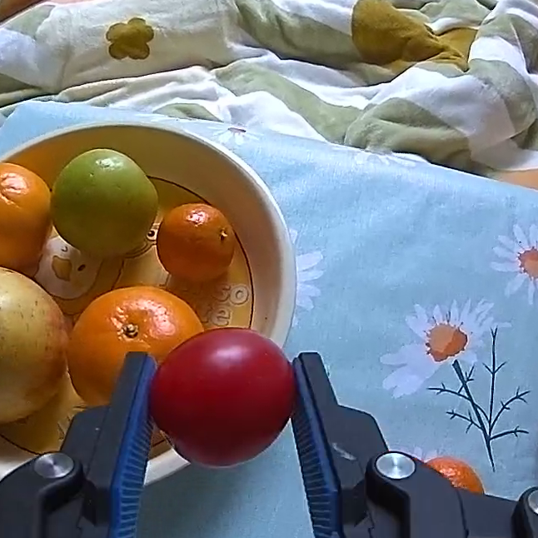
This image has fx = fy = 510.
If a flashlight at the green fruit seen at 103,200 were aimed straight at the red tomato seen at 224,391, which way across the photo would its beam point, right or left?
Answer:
Right.
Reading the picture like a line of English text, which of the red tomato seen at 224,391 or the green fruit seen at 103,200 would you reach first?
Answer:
The green fruit.
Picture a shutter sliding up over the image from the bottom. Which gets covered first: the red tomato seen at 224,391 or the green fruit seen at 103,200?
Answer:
The red tomato.
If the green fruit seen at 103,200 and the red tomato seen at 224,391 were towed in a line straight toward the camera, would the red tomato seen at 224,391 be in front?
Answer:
Yes.
